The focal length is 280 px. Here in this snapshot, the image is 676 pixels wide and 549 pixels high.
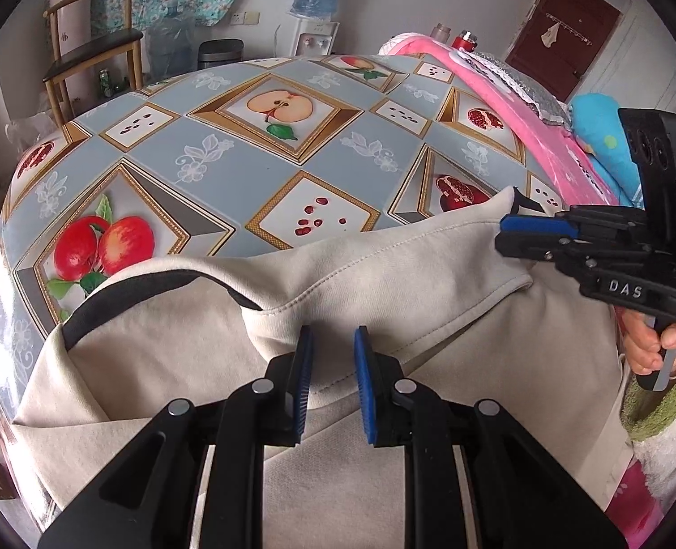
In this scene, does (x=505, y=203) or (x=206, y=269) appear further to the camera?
(x=505, y=203)

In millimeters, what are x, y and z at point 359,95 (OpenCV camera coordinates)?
(27, -218, 285)

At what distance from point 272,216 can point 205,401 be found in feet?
0.377

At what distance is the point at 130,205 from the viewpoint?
145mm

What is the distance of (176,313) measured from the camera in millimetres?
116

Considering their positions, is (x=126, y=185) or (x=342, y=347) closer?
(x=342, y=347)

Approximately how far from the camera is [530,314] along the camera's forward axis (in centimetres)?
16.3

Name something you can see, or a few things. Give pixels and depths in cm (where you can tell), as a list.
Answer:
- dark bin [220, 53]: 89.0 cm
- large beige garment [376, 270]: 12.9 cm
- wooden chair [93, 50]
- water dispenser [315, 33]
- pink blanket [487, 100]

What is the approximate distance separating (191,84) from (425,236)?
302mm

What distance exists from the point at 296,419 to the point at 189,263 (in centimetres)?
7.6

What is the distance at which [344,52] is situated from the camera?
1.423 meters

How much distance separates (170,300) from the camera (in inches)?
4.61

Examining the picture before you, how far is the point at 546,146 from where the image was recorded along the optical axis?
34.5cm

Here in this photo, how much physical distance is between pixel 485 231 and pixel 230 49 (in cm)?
144.2

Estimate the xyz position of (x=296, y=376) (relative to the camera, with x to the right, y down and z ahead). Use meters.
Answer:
(-0.013, 0.033, 0.084)

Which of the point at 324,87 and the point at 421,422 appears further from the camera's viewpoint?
the point at 324,87

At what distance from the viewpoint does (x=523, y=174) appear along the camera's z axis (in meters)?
0.275

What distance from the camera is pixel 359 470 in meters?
0.097
